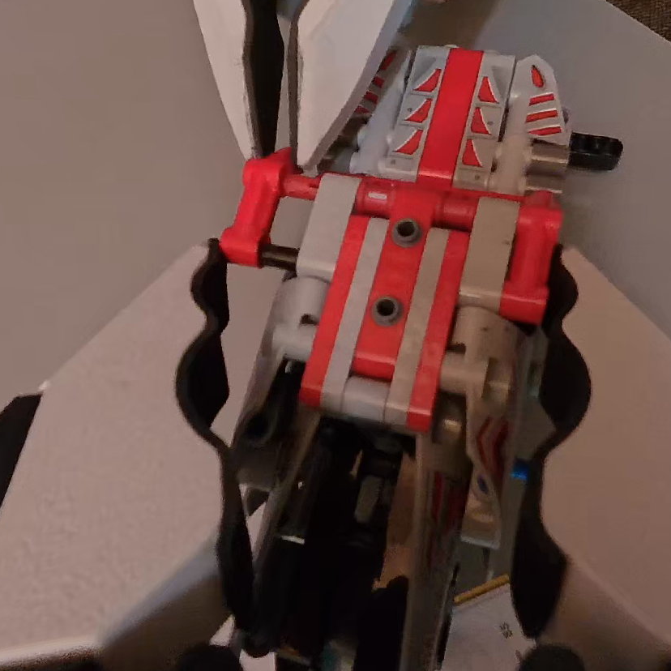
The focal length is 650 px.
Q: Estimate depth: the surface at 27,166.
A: 0.262 m
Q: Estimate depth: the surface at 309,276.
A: 0.128 m
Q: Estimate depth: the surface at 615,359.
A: 0.096 m
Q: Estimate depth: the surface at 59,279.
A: 0.247 m
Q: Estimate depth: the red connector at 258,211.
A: 0.133 m
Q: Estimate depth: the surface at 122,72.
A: 0.262 m
